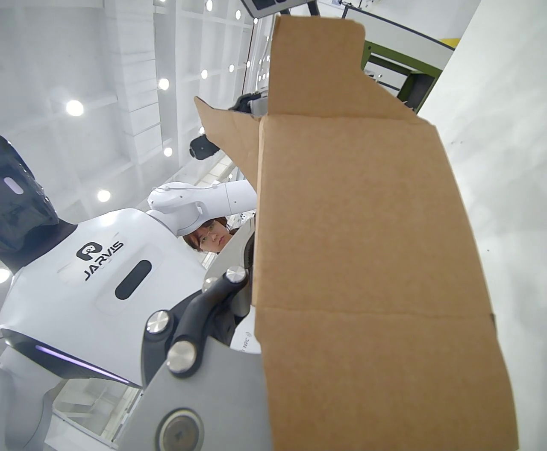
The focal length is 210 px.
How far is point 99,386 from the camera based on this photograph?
396.0 centimetres

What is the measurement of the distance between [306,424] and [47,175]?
4956mm

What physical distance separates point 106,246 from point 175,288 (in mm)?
130

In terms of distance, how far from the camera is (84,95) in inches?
132.77

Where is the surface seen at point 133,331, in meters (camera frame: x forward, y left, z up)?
(0.292, 0.204, -0.176)

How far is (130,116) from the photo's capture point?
13.249ft

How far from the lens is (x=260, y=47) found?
6.193 meters

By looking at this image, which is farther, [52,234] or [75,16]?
[75,16]

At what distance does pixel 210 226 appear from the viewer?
0.898 meters

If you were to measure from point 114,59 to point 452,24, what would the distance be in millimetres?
4976

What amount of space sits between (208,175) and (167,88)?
263.7 centimetres

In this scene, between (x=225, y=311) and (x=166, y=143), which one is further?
(x=166, y=143)

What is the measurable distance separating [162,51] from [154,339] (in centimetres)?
577.4

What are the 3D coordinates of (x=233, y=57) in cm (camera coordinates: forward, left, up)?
(572.6, 103.8, 455.6)

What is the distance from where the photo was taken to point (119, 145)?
13.764 feet

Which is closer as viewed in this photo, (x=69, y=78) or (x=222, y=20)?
(x=69, y=78)

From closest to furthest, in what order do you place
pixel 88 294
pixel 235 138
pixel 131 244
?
pixel 235 138, pixel 88 294, pixel 131 244

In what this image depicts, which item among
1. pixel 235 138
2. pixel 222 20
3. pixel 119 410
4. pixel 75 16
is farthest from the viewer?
pixel 222 20

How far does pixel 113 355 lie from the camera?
0.899ft

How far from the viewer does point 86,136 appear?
359.2 centimetres

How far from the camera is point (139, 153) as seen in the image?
14.840 feet

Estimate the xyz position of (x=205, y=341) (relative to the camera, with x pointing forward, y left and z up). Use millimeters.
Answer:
(62, 20, -39)

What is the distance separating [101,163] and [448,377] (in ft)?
17.501
